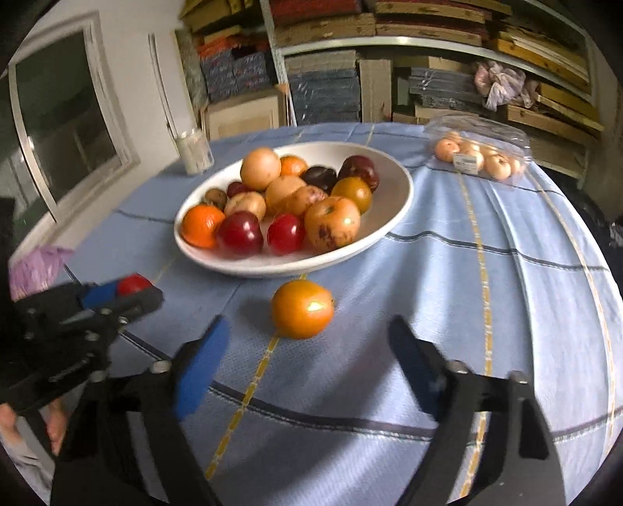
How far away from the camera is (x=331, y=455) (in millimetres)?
89

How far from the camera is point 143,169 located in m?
1.084

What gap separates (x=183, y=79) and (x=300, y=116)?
2.791 ft

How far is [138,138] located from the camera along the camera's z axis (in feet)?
3.297

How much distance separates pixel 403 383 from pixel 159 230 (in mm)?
342

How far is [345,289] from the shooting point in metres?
0.176

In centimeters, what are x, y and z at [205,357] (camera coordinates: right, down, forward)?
(-4.1, 4.1, 8.5)

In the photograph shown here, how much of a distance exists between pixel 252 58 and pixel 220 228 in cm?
147.5

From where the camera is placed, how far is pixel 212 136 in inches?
52.23

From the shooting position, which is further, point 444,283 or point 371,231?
point 371,231

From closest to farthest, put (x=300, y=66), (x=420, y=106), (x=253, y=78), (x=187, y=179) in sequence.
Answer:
1. (x=187, y=179)
2. (x=420, y=106)
3. (x=300, y=66)
4. (x=253, y=78)

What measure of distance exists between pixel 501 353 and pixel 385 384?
8.8 centimetres

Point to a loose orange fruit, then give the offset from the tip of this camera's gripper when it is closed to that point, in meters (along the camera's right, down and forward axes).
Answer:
(303, 310), offset (-0.004, -0.006, 0.005)

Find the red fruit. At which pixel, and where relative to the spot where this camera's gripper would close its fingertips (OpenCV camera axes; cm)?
(134, 284), offset (-12.8, -1.6, 1.3)

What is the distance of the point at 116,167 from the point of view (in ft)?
3.278

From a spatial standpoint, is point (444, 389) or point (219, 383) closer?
point (444, 389)

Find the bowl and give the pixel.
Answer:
[401, 195]

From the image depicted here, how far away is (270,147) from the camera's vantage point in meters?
0.460

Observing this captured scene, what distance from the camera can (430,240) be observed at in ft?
0.634

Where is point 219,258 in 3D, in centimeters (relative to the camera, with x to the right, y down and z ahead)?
(-7.7, 0.2, 20.0)
